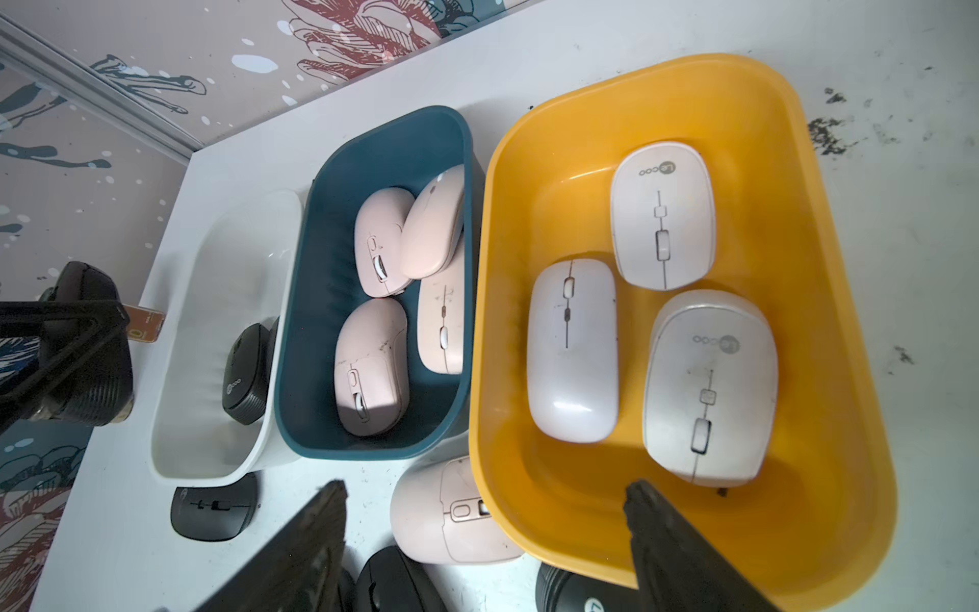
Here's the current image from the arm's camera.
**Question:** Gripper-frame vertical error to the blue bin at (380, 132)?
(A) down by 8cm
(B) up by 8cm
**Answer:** B

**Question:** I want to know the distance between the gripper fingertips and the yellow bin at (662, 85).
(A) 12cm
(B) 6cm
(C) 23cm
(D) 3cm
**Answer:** C

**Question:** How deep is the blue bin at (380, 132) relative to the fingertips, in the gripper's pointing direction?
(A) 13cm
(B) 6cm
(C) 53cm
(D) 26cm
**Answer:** D

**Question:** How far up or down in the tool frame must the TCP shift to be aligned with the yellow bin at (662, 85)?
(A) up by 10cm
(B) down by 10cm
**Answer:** A

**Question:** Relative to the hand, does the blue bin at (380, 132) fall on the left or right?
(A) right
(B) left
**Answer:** B

